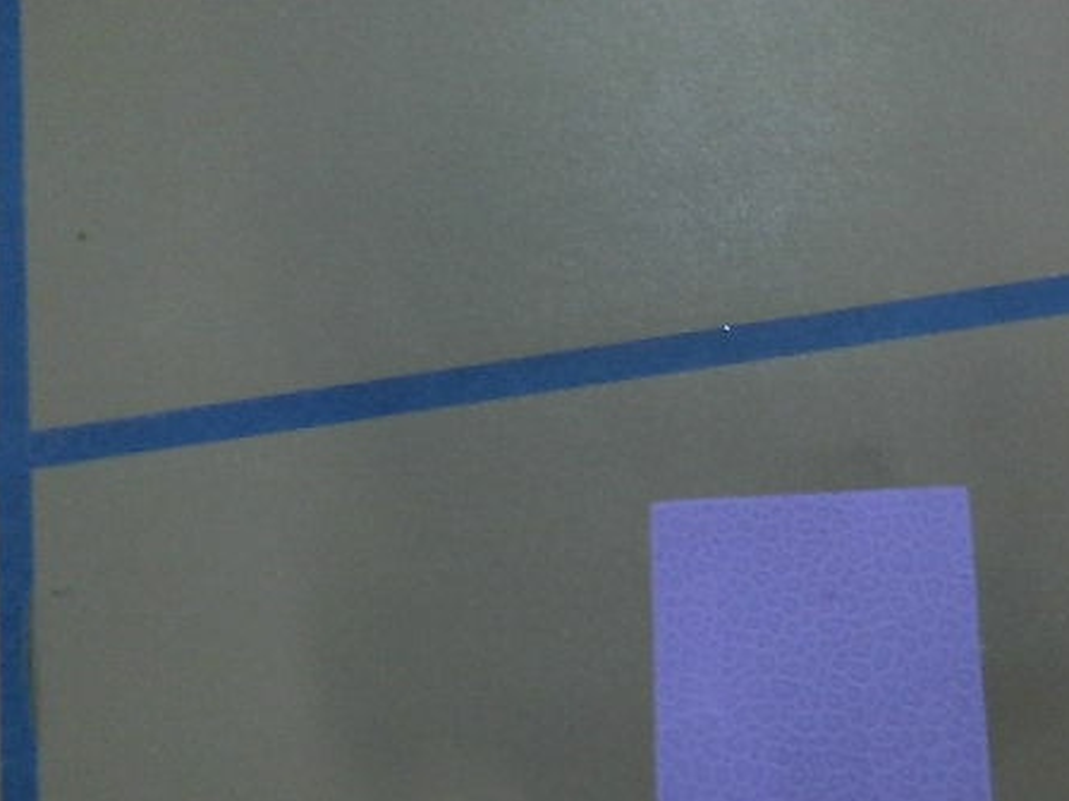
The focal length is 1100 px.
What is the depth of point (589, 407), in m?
0.28
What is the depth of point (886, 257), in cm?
27.7
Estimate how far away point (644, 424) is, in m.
0.27
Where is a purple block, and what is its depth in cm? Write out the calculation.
Position in the image: (814, 618)
Endpoints: (655, 660), (978, 648)
Size in pixels = sqrt((978 - 655)**2 + (660 - 648)**2) = 323 px
Physical size ~ 5.9 cm
Depth = focal length * physical size / size in pixels = 1100 * 5.9 / 323 = 20.1 cm
